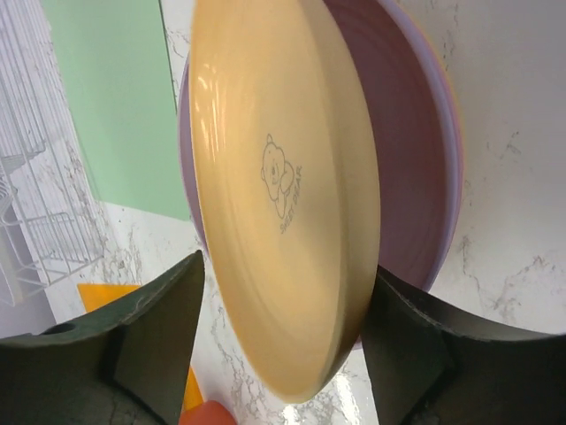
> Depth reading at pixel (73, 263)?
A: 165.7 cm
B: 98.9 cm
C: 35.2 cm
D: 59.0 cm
D: 59.0 cm
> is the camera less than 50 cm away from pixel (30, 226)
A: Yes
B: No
B: No
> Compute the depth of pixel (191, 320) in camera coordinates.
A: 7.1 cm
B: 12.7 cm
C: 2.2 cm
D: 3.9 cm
B: 12.7 cm
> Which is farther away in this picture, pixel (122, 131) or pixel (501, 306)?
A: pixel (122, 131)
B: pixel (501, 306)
A: pixel (122, 131)
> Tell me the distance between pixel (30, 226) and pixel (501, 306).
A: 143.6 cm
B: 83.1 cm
B: 83.1 cm
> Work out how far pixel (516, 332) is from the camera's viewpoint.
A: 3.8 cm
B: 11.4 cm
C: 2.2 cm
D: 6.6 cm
D: 6.6 cm
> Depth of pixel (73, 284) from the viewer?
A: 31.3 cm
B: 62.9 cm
B: 62.9 cm
